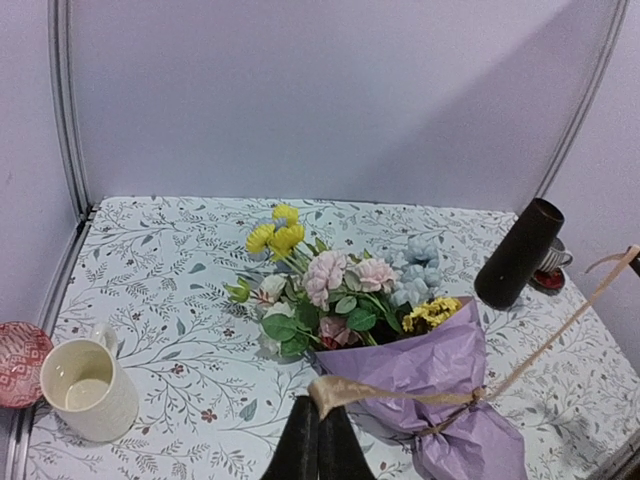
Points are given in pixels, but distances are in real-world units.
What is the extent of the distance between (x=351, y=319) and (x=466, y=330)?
0.139m

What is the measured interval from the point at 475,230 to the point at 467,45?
17.40 inches

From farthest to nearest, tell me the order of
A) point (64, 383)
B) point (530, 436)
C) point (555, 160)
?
point (555, 160) → point (530, 436) → point (64, 383)

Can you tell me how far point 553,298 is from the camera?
25.43 inches

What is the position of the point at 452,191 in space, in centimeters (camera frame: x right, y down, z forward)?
(34.4, -11.3, 81.7)

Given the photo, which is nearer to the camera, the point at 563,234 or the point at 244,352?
the point at 244,352

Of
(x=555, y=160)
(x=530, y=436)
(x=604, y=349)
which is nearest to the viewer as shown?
(x=530, y=436)

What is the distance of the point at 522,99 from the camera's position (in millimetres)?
668

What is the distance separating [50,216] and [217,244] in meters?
0.317

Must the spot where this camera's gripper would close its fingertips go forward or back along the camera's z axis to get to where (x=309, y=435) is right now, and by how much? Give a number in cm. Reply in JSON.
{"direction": "back", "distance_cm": 2.3}

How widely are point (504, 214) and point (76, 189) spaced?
42.92 inches

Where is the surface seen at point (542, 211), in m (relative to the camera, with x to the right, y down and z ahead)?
(0.370, -0.040, 0.476)

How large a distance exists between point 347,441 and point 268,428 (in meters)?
0.350

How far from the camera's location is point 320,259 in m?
0.409

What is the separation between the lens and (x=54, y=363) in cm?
27.9

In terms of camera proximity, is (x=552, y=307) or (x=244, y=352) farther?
(x=552, y=307)

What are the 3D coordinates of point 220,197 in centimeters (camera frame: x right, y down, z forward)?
(-20.2, -8.0, 69.1)

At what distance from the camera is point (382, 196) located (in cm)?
78.2

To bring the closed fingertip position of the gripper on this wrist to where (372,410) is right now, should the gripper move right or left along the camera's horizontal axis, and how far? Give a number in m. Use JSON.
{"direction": "right", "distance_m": 0.064}

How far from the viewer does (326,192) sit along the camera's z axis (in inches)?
29.26

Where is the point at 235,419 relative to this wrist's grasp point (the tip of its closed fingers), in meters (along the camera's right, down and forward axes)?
(-0.097, 0.166, 0.264)

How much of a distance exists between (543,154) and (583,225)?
22.9 cm

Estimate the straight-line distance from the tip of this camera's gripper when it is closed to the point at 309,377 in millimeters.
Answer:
357

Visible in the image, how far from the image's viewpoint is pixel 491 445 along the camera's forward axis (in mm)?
305

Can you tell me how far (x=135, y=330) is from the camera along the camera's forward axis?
415mm

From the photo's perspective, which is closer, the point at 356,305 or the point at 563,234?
the point at 356,305

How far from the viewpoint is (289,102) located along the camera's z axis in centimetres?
58.9
